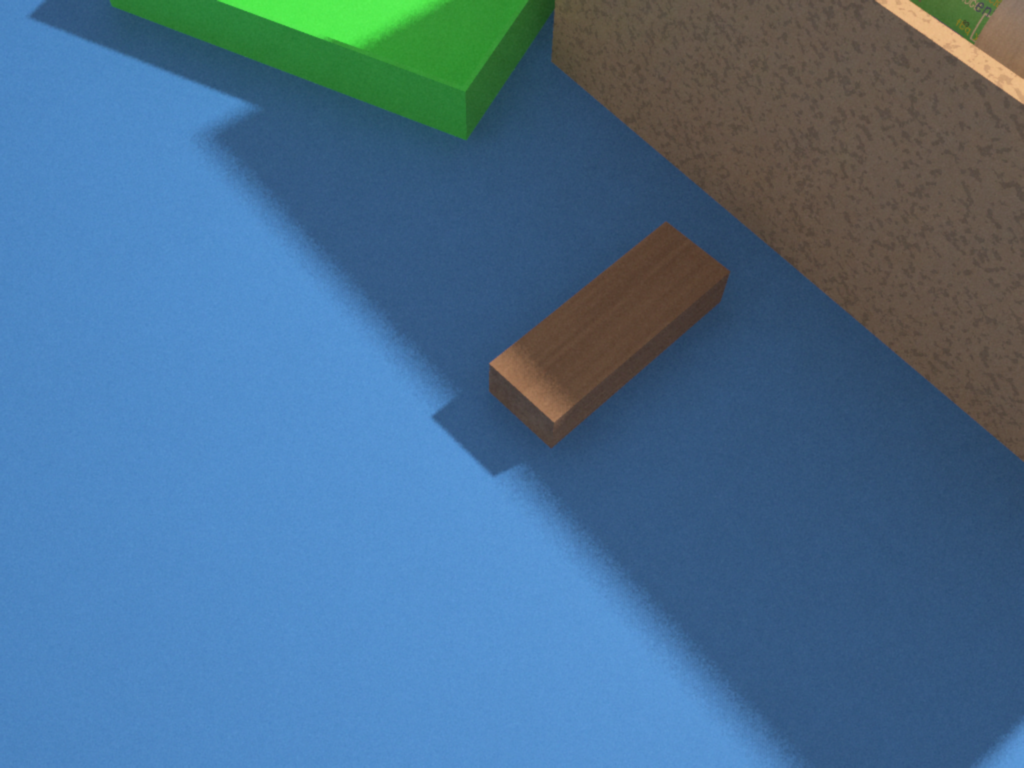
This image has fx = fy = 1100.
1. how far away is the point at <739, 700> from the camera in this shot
approx. 33.3 cm
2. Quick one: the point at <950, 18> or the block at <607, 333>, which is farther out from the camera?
the point at <950, 18>
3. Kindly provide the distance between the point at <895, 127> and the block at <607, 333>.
approx. 11.1 cm
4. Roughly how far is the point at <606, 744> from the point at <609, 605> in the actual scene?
approx. 4.3 cm
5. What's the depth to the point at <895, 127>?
approx. 33.5 cm
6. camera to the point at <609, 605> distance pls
approx. 34.7 cm
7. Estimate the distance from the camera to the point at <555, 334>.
approx. 37.4 cm
